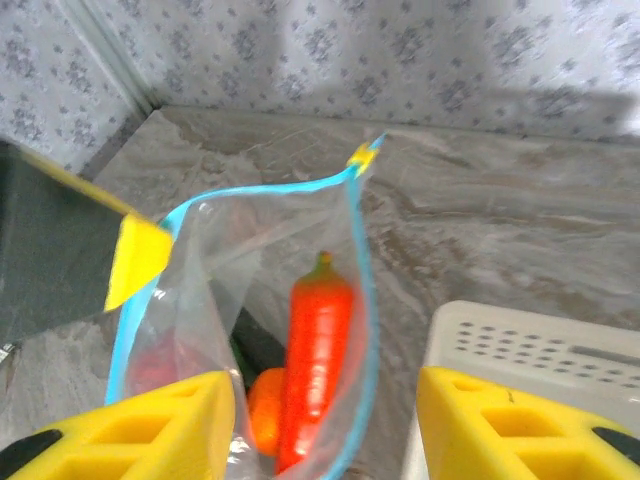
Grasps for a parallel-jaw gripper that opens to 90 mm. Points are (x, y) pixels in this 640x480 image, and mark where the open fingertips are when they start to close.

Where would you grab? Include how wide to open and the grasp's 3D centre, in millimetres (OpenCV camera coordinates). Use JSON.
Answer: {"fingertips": [[306, 176], [313, 257]], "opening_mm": 53, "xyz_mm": [-6, -14, 198]}

